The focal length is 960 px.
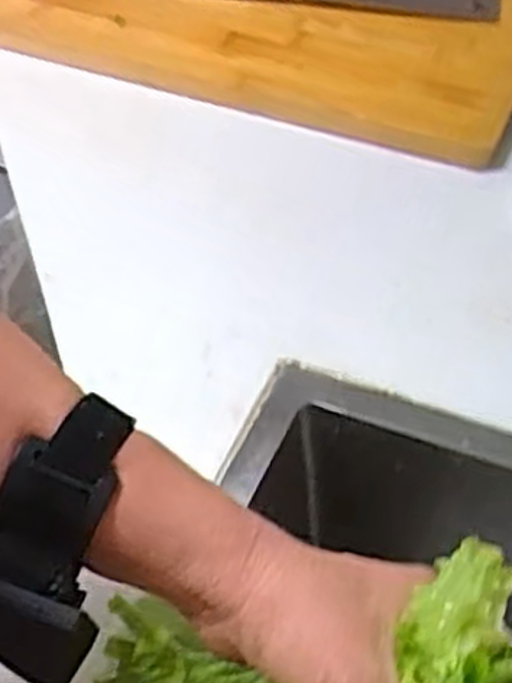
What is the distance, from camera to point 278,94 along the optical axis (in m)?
0.76

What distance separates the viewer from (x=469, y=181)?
0.72 m

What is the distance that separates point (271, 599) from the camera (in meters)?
0.34

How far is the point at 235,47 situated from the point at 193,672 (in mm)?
561

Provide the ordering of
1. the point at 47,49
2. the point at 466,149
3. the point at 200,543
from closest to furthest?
the point at 200,543 < the point at 466,149 < the point at 47,49

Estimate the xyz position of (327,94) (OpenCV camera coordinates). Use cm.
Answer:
(5.6, -18.8, 74.4)

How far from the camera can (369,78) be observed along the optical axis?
2.462 feet

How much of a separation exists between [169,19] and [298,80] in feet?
0.45

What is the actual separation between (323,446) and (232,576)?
268 millimetres

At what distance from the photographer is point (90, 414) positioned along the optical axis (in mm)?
355

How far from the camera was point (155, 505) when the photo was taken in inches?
13.71

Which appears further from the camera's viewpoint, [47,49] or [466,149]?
[47,49]

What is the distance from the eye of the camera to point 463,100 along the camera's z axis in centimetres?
72.8

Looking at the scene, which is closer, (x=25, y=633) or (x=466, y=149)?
(x=25, y=633)

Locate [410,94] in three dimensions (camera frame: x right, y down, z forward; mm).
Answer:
(118, -188, 737)

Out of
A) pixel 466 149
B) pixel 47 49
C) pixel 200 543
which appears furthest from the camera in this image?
pixel 47 49

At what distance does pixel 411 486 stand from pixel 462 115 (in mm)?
292

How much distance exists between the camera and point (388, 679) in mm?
323

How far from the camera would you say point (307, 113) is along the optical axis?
0.74 meters

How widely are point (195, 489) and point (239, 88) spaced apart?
482mm

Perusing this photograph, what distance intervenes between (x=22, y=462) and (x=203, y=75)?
49.9cm

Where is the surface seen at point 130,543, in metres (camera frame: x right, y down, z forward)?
(-0.045, 0.073, 0.351)
